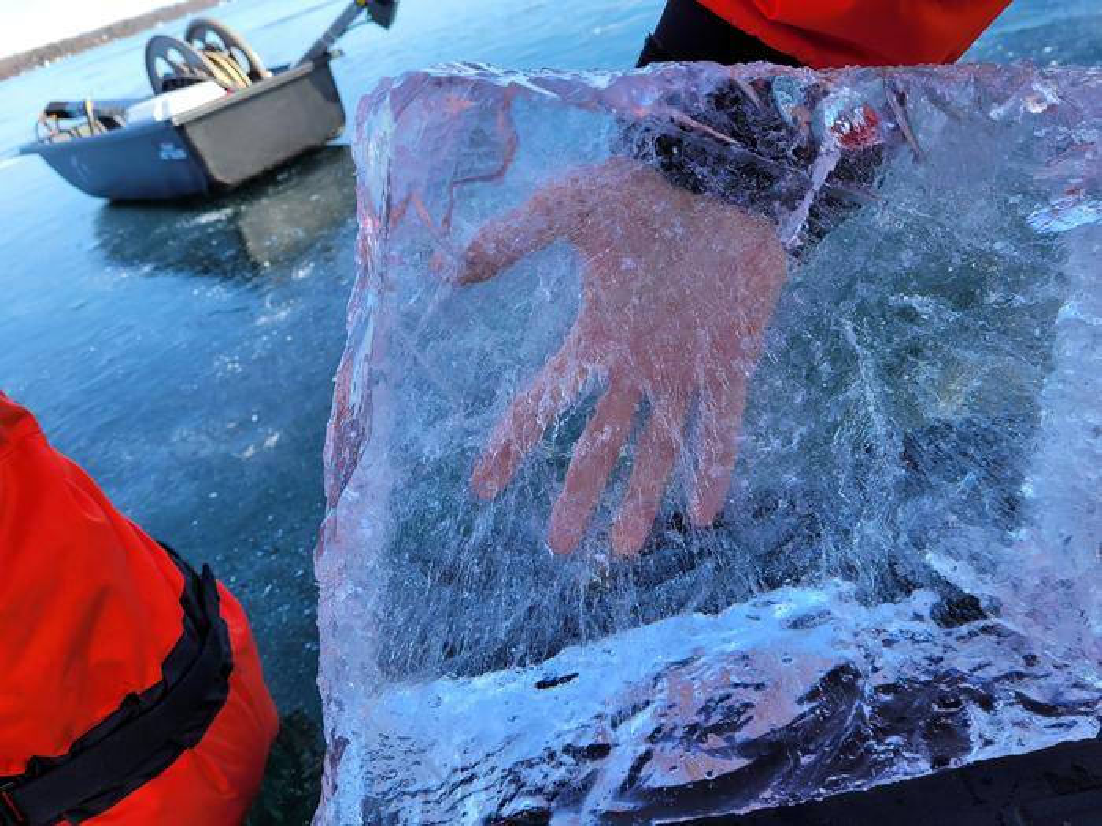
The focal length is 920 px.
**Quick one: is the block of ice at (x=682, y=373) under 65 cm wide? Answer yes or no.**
Yes

